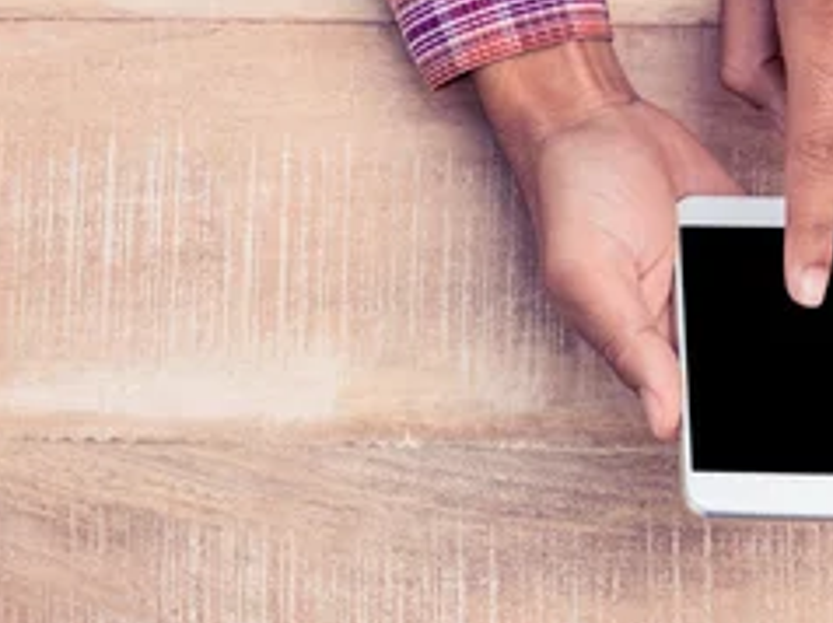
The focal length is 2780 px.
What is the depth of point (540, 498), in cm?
103.4
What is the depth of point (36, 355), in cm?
105.1
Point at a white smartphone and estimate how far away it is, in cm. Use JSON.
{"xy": [775, 372], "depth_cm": 97.3}
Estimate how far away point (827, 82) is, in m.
0.975
